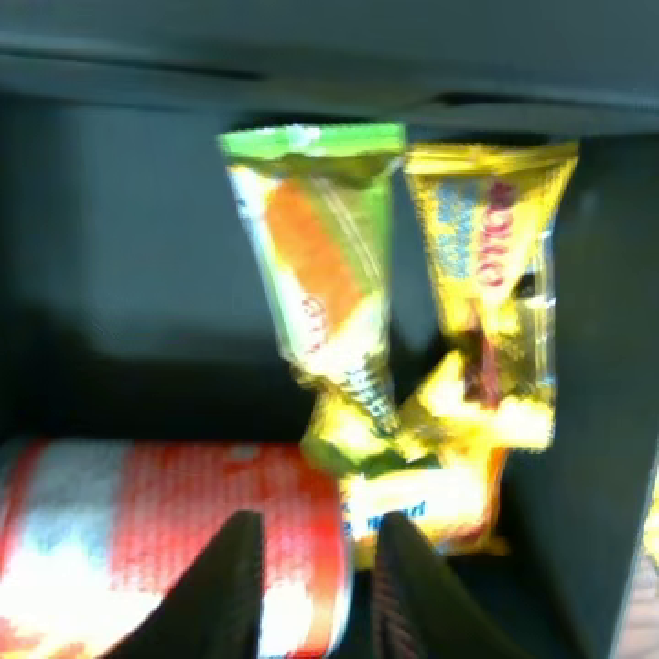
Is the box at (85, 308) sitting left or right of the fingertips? Left
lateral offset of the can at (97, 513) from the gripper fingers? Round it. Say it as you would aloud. Left six centimetres
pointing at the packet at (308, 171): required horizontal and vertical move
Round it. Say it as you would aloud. Left zero centimetres, up four centimetres
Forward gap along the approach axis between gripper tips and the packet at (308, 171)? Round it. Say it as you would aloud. Twelve centimetres
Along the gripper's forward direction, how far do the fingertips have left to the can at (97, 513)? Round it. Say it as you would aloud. Five centimetres
